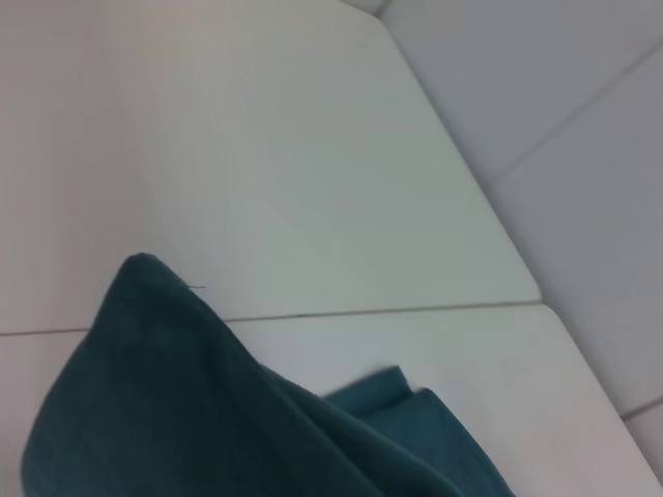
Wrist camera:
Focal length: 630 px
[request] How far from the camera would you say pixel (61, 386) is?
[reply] roughly 15.0 inches
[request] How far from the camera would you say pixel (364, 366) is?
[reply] roughly 22.2 inches
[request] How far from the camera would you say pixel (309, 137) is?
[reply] roughly 28.9 inches
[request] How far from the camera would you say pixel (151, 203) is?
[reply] roughly 20.4 inches
